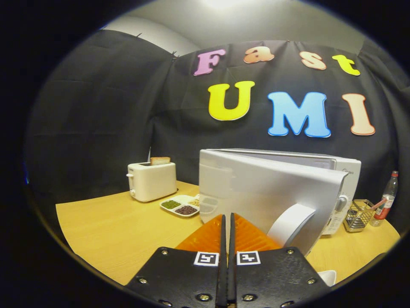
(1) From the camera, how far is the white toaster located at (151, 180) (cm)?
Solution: about 53.0 centimetres
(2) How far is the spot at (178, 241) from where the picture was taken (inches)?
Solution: about 10.7 inches
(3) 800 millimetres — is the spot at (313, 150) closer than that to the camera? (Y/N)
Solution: Y
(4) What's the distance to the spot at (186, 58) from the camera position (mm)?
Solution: about 972 millimetres
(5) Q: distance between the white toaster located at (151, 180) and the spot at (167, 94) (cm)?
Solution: about 80.9 centimetres
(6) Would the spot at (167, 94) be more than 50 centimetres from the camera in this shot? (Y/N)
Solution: Y
